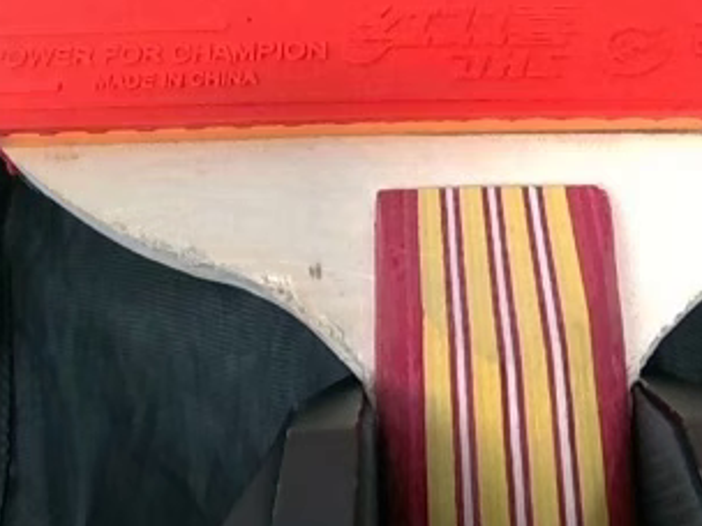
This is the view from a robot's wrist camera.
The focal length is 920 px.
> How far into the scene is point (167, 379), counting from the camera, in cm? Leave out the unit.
11.1
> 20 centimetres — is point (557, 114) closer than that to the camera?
Yes
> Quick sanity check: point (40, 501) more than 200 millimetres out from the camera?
No
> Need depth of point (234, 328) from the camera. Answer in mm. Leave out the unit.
112
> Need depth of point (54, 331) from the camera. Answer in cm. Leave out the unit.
11.8
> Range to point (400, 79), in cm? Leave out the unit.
10.2
